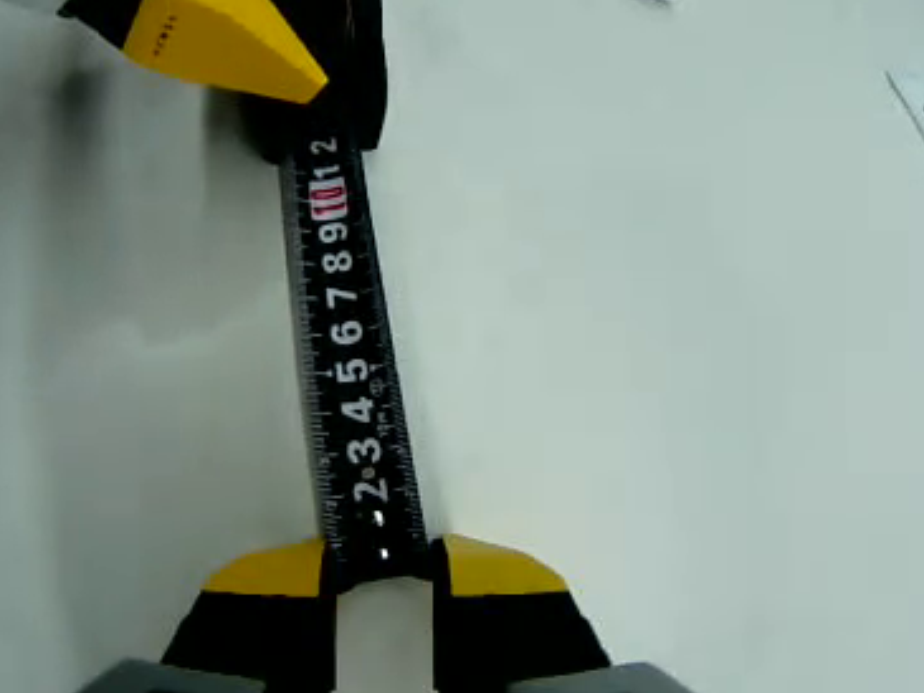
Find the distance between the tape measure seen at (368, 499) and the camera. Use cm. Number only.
11.4

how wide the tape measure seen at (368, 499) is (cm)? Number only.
2.3

